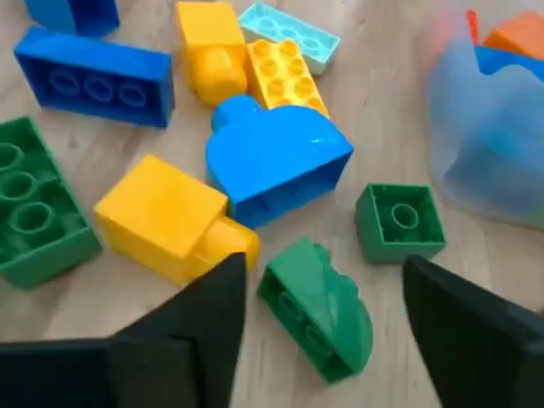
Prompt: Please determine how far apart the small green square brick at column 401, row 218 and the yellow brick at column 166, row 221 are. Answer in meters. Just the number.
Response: 0.102

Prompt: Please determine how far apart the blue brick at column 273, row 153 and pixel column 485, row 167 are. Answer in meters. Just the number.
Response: 0.106

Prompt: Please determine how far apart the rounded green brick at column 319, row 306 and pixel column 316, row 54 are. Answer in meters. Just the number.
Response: 0.162

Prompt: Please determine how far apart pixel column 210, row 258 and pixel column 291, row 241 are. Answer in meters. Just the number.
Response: 0.045

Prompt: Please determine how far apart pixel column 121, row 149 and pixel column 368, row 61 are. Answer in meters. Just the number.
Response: 0.173

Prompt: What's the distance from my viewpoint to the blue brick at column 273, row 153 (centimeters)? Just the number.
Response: 15.4

